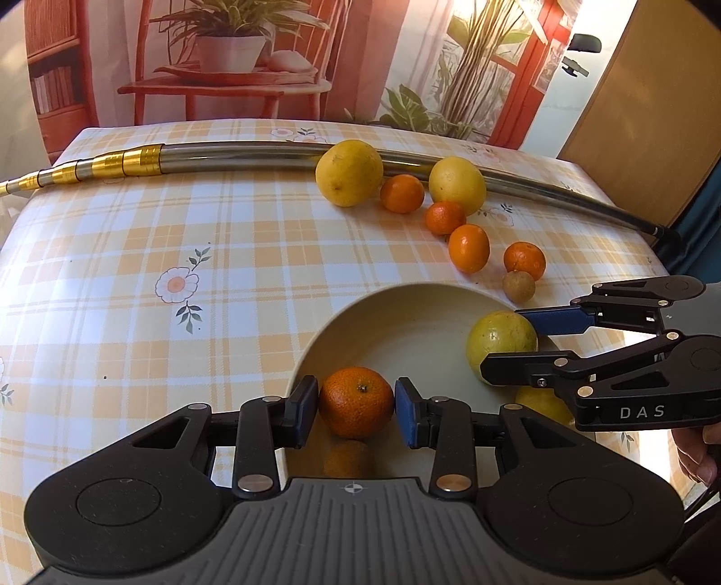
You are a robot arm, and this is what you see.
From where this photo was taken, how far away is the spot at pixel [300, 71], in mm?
556 millimeters.
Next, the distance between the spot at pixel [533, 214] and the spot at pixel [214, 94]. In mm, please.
637 millimeters.
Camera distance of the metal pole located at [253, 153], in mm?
276 millimeters.
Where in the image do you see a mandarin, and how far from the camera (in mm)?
[356, 401], 139 millimeters
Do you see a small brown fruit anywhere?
Yep.
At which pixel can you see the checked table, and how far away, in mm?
[135, 234], 222 millimeters
